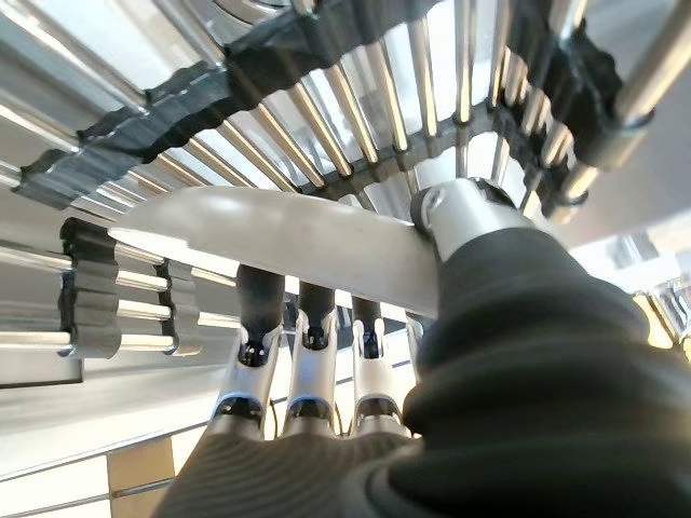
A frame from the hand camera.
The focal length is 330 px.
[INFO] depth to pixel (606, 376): 1.6 inches.
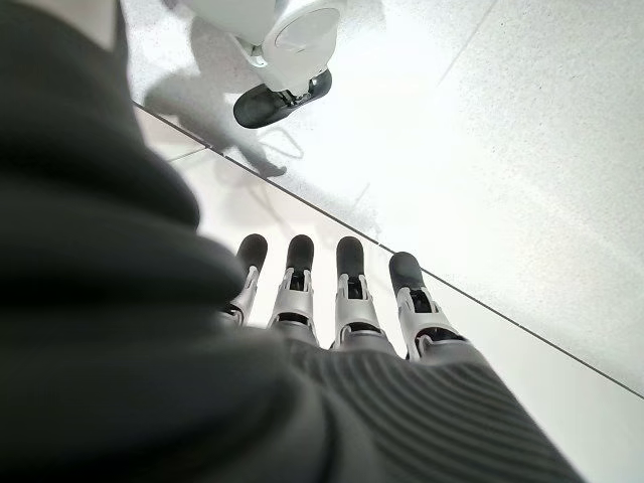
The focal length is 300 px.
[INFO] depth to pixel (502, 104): 22.6 inches.
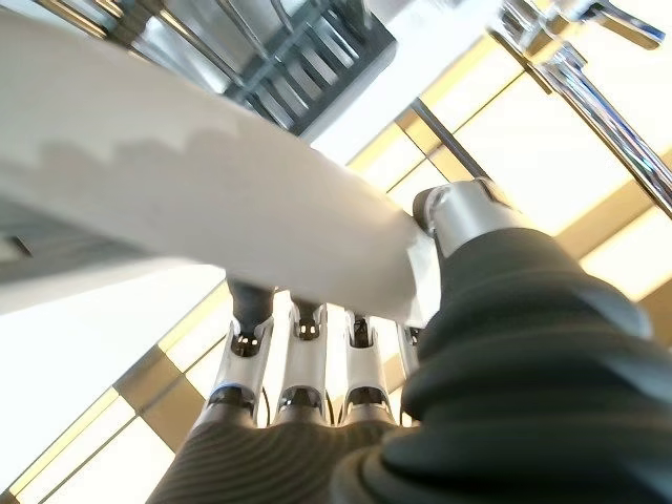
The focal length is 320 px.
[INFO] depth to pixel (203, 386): 19.9 inches.
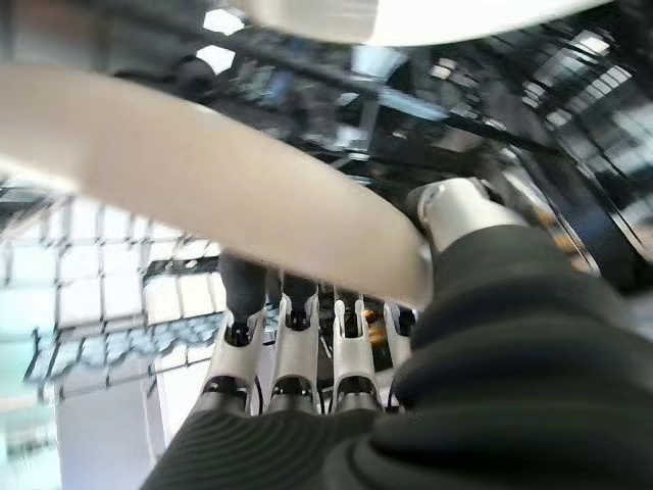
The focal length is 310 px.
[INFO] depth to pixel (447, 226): 3.0 inches.
